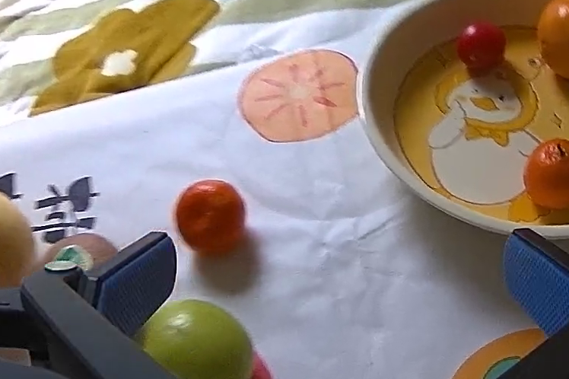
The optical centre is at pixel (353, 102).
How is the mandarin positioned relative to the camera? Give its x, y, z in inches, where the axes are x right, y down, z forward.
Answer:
[-2.6, 2.1, 11.0]
